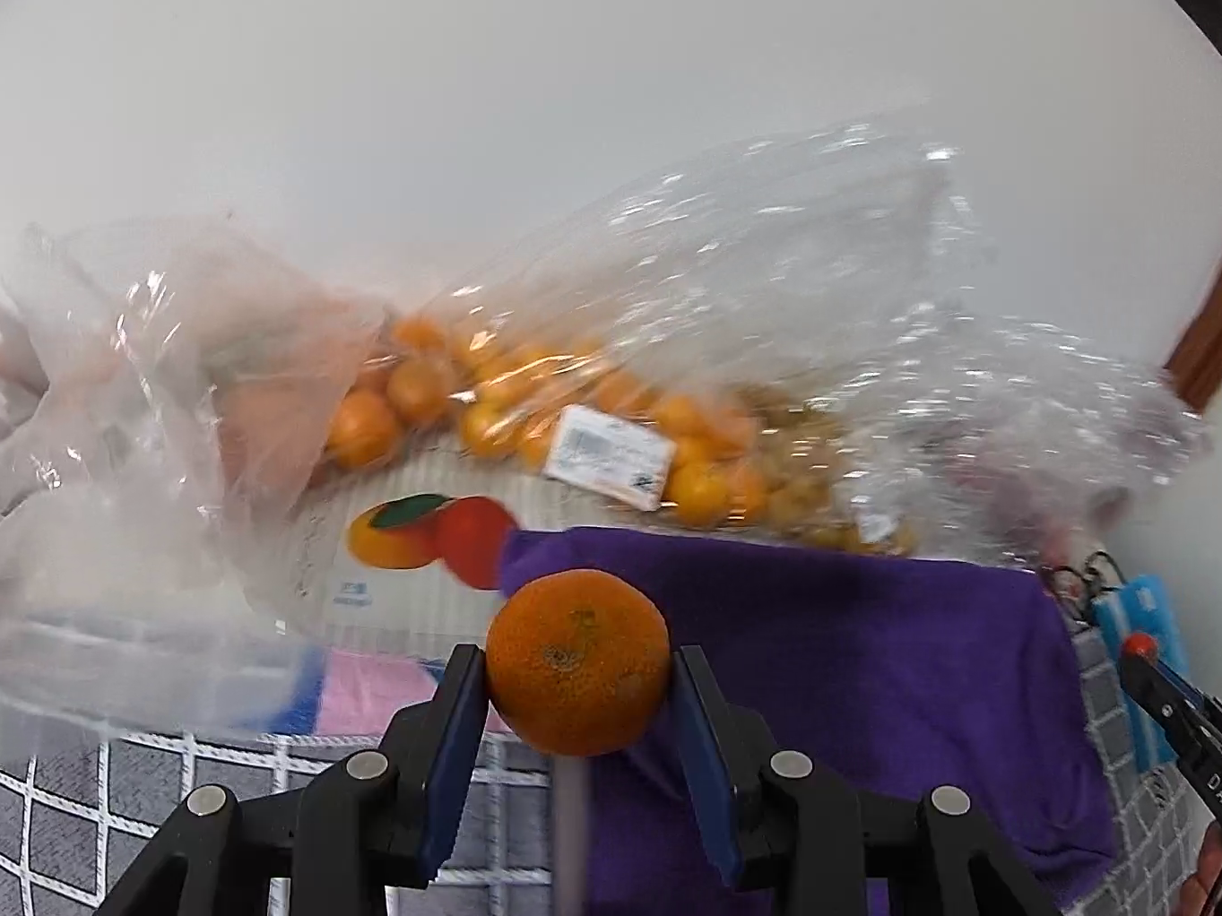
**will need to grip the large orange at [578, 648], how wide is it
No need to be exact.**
Looks like 4 cm.

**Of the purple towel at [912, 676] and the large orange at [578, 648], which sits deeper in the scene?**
The purple towel, by depth.

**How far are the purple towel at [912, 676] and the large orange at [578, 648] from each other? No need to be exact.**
Close to 23 cm.

